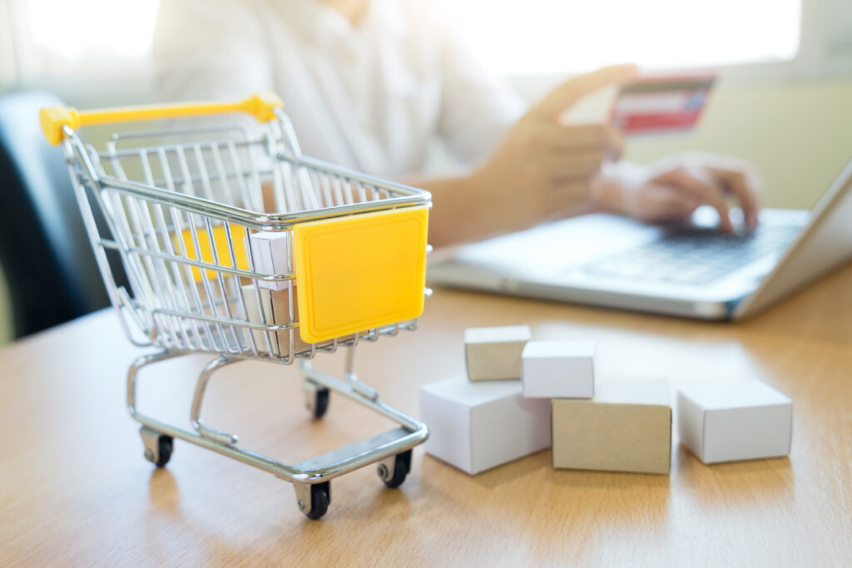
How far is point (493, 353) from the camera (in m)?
0.291
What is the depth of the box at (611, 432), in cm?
27.5
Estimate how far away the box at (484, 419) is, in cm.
28.6
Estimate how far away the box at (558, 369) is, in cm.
27.6
